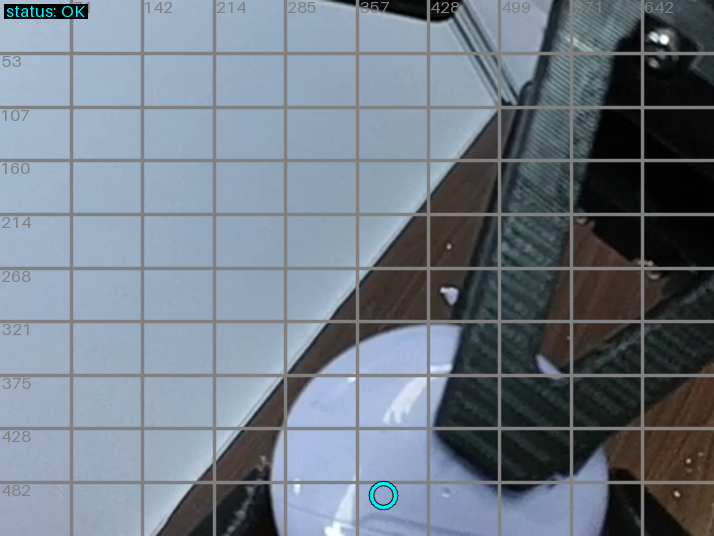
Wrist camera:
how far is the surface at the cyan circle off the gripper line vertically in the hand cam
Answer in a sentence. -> The gripper's vertical error to the surface at the cyan circle, expressed in its own frame, is 0.8 inches up.
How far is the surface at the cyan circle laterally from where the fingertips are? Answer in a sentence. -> Relative to the jaws, the side-to-side position of the surface at the cyan circle is 0.3 inches left.
